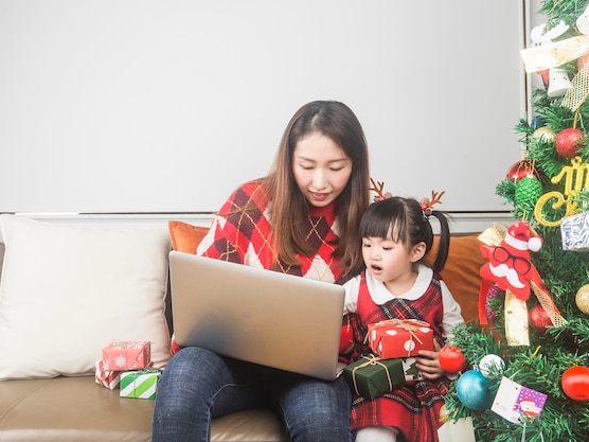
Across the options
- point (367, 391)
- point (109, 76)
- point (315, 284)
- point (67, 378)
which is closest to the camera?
point (315, 284)

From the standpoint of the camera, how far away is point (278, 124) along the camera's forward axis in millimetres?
2129

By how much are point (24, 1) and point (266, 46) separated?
90cm

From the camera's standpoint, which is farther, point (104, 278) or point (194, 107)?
point (194, 107)

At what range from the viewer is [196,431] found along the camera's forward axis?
44.3 inches

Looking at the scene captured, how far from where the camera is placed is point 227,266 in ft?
3.50

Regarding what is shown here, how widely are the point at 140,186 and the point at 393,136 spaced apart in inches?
37.8

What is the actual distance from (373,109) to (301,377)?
1.18 m

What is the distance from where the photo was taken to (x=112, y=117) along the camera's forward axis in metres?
2.11

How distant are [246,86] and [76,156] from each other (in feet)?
2.21

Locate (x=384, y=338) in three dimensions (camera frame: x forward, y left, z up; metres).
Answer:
(1.31, -0.21, -0.27)

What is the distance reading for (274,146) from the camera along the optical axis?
214 centimetres

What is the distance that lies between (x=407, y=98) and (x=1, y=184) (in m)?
1.54

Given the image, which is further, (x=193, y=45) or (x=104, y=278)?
(x=193, y=45)

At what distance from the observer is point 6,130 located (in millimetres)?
2111

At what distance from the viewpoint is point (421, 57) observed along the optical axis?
2129mm

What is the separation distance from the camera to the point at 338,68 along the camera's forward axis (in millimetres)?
2118

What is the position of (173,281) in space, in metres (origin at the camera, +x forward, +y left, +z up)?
(1.13, 0.24, -0.12)

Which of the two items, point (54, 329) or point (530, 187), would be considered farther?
point (54, 329)

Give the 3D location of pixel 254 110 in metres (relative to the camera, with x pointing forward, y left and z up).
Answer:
(2.12, 0.15, 0.41)

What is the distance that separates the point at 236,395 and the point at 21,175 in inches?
51.8

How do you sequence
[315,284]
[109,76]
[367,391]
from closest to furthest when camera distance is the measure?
1. [315,284]
2. [367,391]
3. [109,76]

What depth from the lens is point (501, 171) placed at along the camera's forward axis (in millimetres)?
2168
